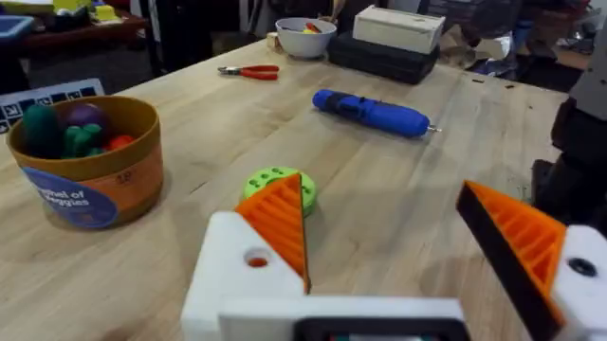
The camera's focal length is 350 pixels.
How far into the scene is the bucket @ (90, 162), counting from the camera? No need to be exact. Tell me briefly.
About 0.32m from the camera.
What's the z-distance of the spot at pixel (281, 289) from the camera? No need to be exact. Tell me briefly.
0.12m, roughly.
Depth check: is the spot at pixel (112, 60) in front of the spot at pixel (306, 96) from the camera's point of view? Return a boolean.
false
